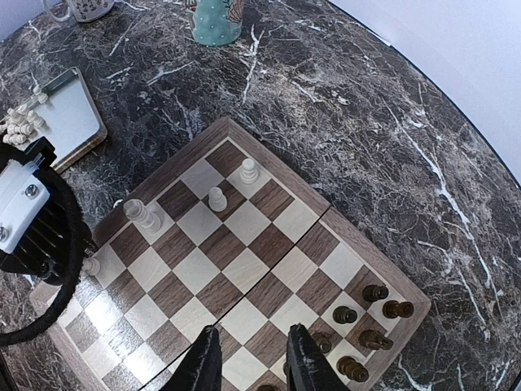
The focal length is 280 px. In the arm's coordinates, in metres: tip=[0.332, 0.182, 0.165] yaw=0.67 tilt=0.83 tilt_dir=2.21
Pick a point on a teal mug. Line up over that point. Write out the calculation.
Teal mug: pixel (216, 16)
Where the gripper would land: (248, 319)
Gap right in the picture: about -0.046 m
Gap up in the picture: about 0.344 m
Picture right, in the arm's axes = (cos(yaw), sin(yaw)) = (cos(0.67), sin(0.67)) = (0.784, 0.621)
Picture up, in the arm's axes = (-sin(yaw), cos(yaw)) = (-0.621, 0.784)
Move = gap right * picture right + gap up * picture up = -0.046 * (0.784, 0.621) + 0.344 * (-0.621, 0.784) = (-0.250, 0.241) m
New position = tip + move = (0.332, 0.182) + (-0.250, 0.241) = (0.082, 0.423) m
Distance to move = sqrt((-0.250)^2 + 0.241^2) = 0.347 m
Already lined up (within 0.02 m)? 0.347 >= 0.02, so no
